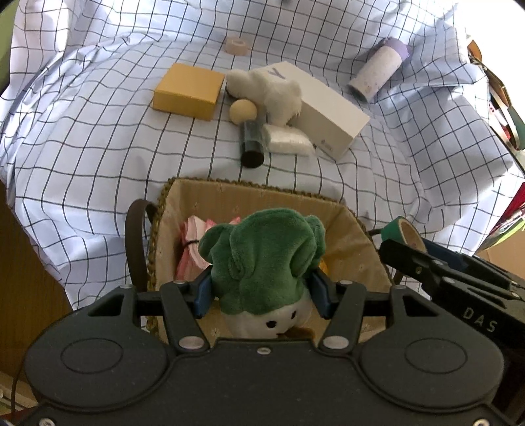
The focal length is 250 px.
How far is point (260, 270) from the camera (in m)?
0.110
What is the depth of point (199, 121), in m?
0.308
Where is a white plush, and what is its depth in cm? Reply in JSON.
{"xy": [266, 88], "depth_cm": 27.9}
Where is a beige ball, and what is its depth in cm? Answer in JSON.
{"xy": [243, 111], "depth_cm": 30.5}
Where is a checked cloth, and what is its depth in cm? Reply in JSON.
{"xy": [98, 147], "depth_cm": 24.3}
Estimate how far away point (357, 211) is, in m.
0.328
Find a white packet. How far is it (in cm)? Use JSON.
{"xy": [287, 139], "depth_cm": 29.1}
